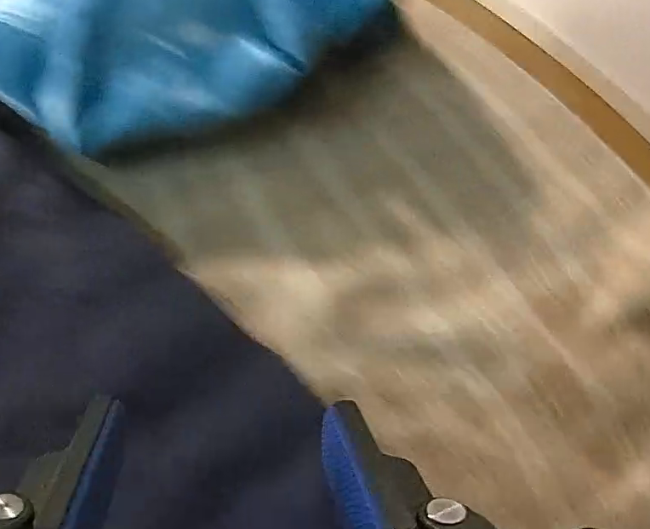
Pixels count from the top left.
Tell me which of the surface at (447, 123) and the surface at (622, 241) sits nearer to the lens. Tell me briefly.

The surface at (622, 241), it seems.

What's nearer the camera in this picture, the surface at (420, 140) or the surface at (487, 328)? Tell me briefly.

The surface at (487, 328), it seems.

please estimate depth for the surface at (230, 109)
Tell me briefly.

Estimated at 29.1cm.

